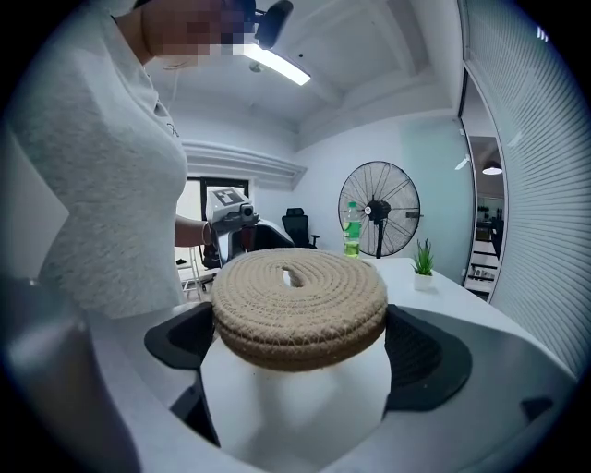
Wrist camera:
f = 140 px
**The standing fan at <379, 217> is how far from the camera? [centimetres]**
109.3 centimetres

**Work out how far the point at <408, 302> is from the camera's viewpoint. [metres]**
0.257 metres

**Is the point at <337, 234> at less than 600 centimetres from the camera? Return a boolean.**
True

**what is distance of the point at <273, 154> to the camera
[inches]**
107.6 inches

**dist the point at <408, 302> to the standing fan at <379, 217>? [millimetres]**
1009 millimetres

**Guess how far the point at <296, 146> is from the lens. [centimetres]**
304.1 centimetres

